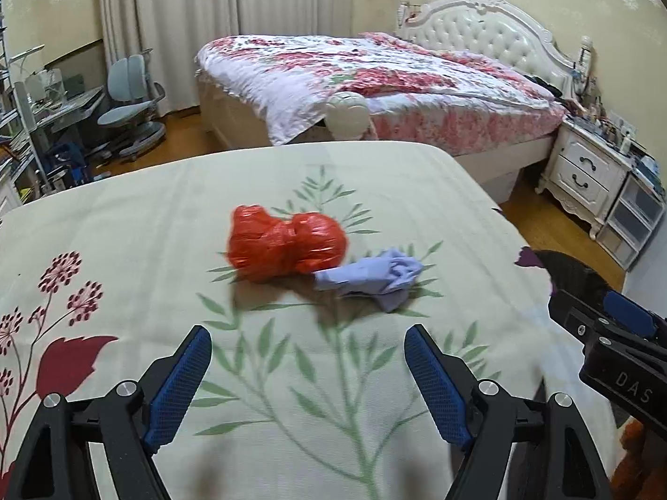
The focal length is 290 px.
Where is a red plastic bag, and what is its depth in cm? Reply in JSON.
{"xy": [267, 246], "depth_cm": 16.7}
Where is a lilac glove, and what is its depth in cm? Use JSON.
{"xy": [387, 276], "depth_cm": 17.1}
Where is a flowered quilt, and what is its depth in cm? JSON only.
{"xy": [455, 102], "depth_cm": 67.5}
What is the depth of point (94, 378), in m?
0.133
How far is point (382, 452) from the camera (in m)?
0.114
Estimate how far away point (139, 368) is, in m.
0.143
